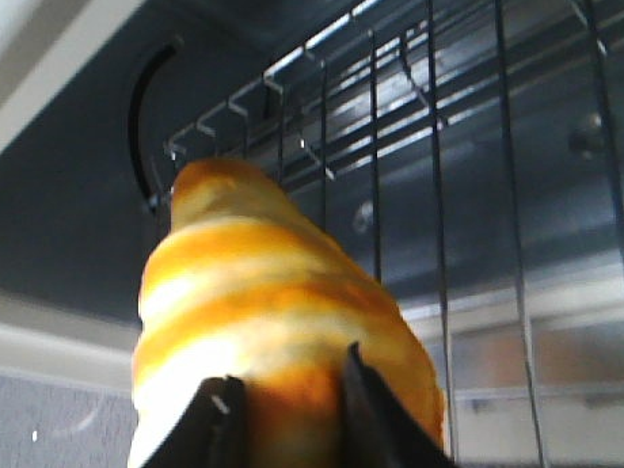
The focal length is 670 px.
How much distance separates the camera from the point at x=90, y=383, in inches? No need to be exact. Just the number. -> 11
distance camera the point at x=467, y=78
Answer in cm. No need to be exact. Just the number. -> 27
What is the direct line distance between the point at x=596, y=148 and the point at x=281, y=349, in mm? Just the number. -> 166
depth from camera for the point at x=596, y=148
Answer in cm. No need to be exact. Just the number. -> 23
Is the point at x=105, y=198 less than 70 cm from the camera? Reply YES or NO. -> YES.
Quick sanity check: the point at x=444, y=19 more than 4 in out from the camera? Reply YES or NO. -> YES.
